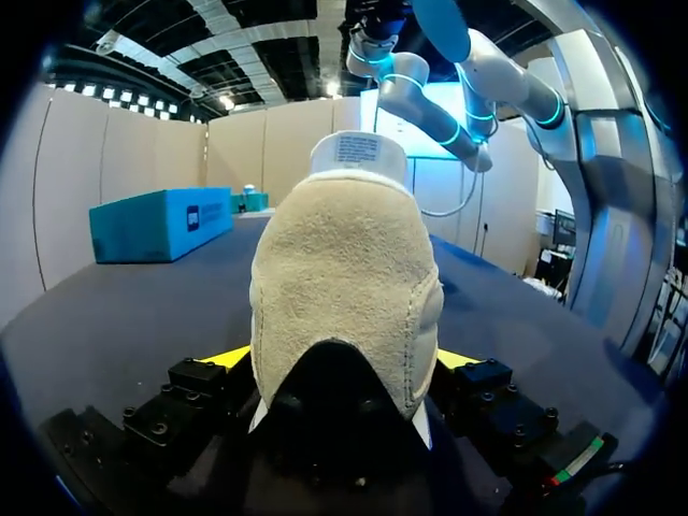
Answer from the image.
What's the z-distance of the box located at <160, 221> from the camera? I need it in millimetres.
319 millimetres.

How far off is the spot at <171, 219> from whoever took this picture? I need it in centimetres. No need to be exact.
34 centimetres.

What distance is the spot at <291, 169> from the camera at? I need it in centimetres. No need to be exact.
218 centimetres.

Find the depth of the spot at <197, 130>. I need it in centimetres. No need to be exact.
207 centimetres.

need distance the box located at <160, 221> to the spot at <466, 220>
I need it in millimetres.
2463 millimetres.

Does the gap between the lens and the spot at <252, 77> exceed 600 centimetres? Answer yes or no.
No.

